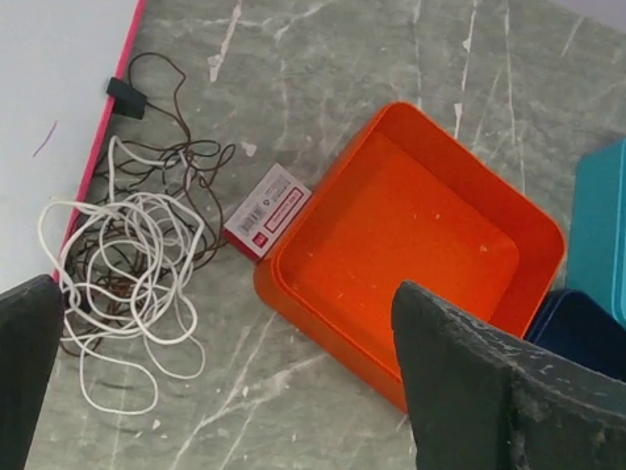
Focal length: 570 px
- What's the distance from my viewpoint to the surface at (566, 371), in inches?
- 3.6 in
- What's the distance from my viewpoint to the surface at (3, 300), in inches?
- 4.4 in
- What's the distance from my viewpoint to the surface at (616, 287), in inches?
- 19.0 in
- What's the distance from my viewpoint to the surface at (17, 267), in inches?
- 13.4 in
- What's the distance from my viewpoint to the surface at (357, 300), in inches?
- 18.1 in
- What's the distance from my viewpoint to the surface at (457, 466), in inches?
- 4.2 in
